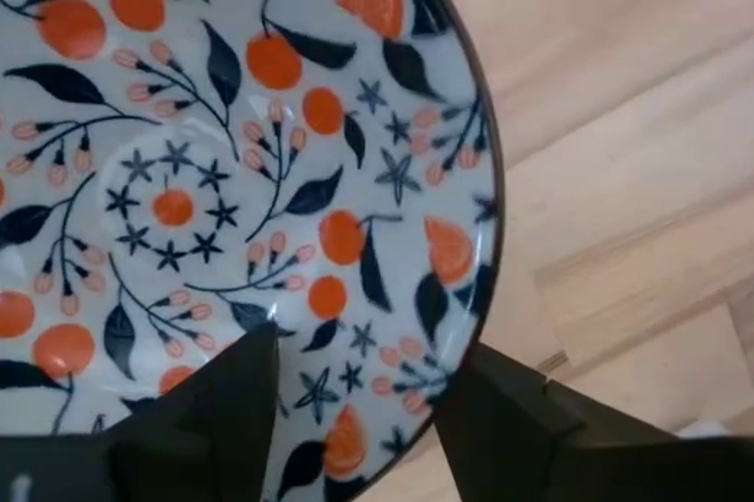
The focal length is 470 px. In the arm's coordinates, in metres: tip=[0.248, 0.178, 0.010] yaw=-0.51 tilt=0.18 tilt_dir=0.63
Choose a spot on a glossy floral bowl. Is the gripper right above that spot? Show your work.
Glossy floral bowl: pixel (157, 172)
Going straight down, the gripper lands at: (354, 346)
Offset right in the image ≈ -0.046 m
Offset up in the image ≈ 0.041 m
Image right, in the arm's axes = (cos(yaw), sin(yaw)) = (cos(-0.51), sin(-0.51)) = (0.873, -0.488)
Image up, in the arm's axes = (-sin(yaw), cos(yaw)) = (0.488, 0.873)
Move = offset right × image right + offset up × image up = -0.046 × (0.873, -0.488) + 0.041 × (0.488, 0.873) = (-0.020, 0.058) m
New position = tip + move = (0.248, 0.178) + (-0.020, 0.058) = (0.228, 0.236) m
Length of the move = √((-0.020)² + 0.058²) = 0.061 m
Lined up (within 0.02 m)? 0.061 ≥ 0.02, so no
